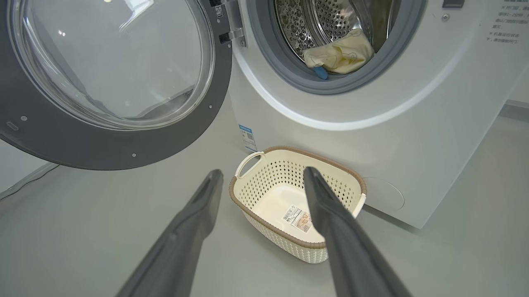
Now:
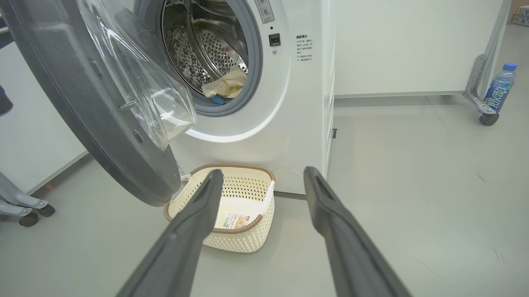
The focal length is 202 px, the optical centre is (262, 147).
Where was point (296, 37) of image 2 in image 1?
[505, 0]
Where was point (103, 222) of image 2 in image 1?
[178, 168]
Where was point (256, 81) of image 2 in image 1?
[394, 57]
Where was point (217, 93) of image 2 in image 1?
[324, 63]
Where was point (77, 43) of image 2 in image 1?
out of view
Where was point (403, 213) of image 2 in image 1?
out of view
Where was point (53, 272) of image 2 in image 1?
[132, 200]
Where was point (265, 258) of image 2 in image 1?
[327, 276]
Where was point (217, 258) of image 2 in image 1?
[273, 250]
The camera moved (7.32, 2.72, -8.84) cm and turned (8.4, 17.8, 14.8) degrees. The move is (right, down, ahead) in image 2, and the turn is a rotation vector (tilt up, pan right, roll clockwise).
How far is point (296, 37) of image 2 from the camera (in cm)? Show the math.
Same point in image 1: (505, 0)
Lens distortion: too large to triangulate
Depth ~ 35.4 cm
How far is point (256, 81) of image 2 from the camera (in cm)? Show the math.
Same point in image 1: (394, 57)
Lens distortion: small
Corrected for the turn = (394, 57) rotated by (-8.4, -17.8, -14.8) degrees = (295, 81)
Parallax in x = 295 - 256 = 39 px
Pixels from centre = 295 - 262 = 33 px
Depth = (focal length * move right - pixels from centre * move ahead) / parallax = (202 * 7.32 - 33 * (-8.84)) / 39 = (1478.64 - (-291.72)) / 39 = 1770.36 / 39 = 45.4 cm
